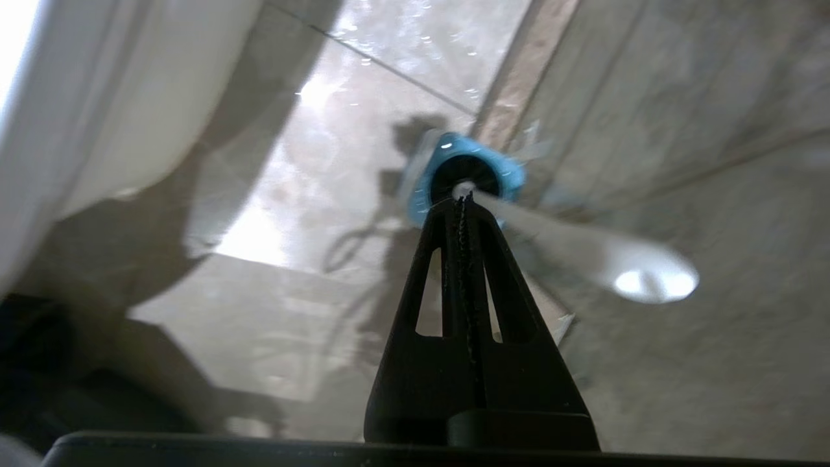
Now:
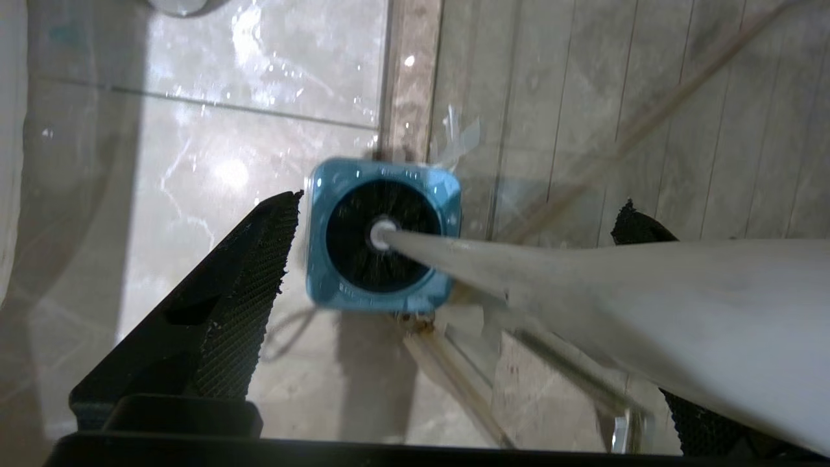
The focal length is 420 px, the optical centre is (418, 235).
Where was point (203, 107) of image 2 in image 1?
[363, 58]
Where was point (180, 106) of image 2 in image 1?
[349, 52]
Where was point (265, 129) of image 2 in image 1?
[399, 88]
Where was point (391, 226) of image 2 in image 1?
[470, 186]
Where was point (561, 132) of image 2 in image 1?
[609, 166]
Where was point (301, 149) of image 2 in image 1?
[418, 111]
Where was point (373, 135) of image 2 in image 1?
[472, 119]
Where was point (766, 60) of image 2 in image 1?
[798, 168]
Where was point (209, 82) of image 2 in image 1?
[374, 42]
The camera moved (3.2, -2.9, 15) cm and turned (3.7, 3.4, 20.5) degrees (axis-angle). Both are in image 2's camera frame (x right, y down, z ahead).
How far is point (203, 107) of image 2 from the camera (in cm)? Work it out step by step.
Match in image 1: (363, 58)
Lens distortion: small
Corrected for the turn = (363, 58) rotated by (-3.7, -3.4, -20.5) degrees = (286, 121)
Disparity in x = 286 - 203 = 83 px
Pixels from centre = 286 - 418 = -132 px
Depth = (focal length * move right - pixels from centre * move ahead) / disparity = (420 * 3.2 - (-132) * 15) / 83 = (1344 - (-1980)) / 83 = 3324 / 83 = 40.0 cm
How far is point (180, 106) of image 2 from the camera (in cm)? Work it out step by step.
Match in image 1: (349, 52)
Lens distortion: small
Corrected for the turn = (349, 52) rotated by (-3.7, -3.4, -20.5) degrees = (271, 120)
Disparity in x = 271 - 180 = 91 px
Pixels from centre = 271 - 418 = -147 px
Depth = (focal length * move right - pixels from centre * move ahead) / disparity = (420 * 3.2 - (-147) * 15) / 91 = (1344 - (-2205)) / 91 = 3549 / 91 = 39.0 cm
